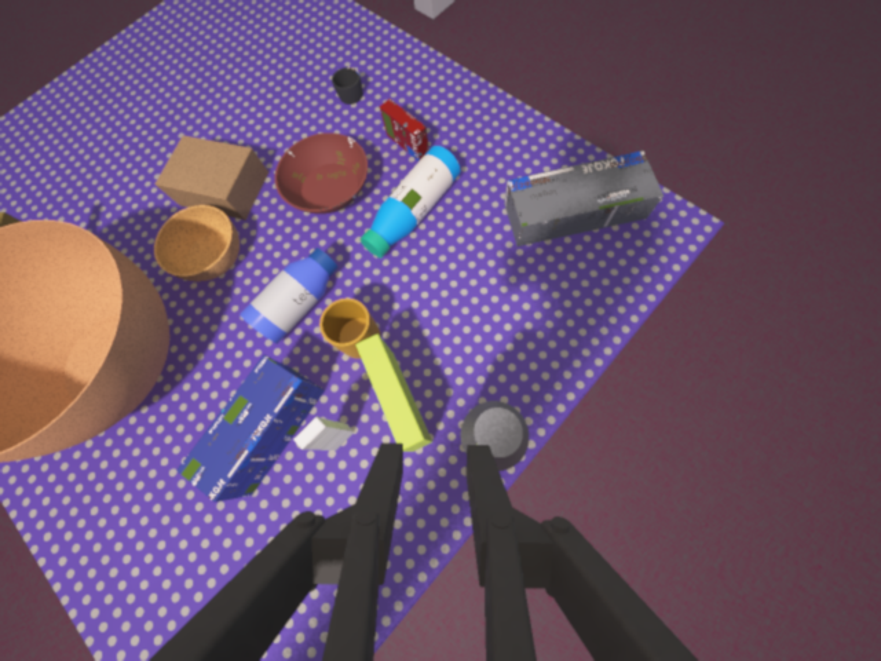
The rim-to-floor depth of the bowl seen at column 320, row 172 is 0.028 m.
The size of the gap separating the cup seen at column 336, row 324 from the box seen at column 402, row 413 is 0.008 m.
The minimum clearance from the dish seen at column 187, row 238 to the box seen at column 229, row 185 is 0.010 m.
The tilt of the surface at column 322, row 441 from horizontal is 90°.
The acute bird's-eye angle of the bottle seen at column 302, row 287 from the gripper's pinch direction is 52°.
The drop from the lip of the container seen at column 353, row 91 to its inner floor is 0.023 m.
